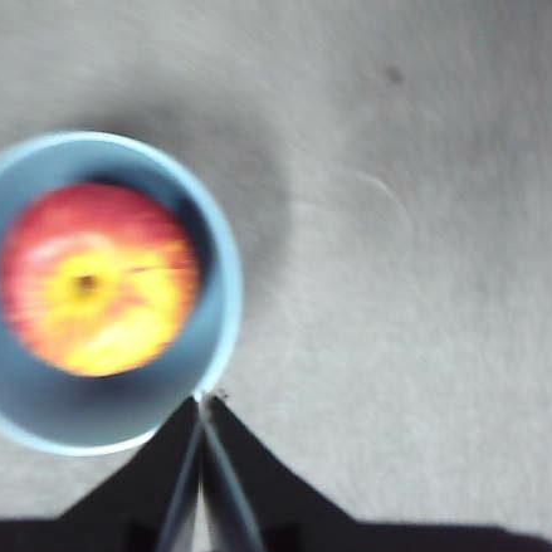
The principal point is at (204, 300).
Q1. Can you work out the 3D position of the apple relative to the camera? Please use x right, y down, z forward and give the numbers in millimeters.
A1. (-40, -7, 207)

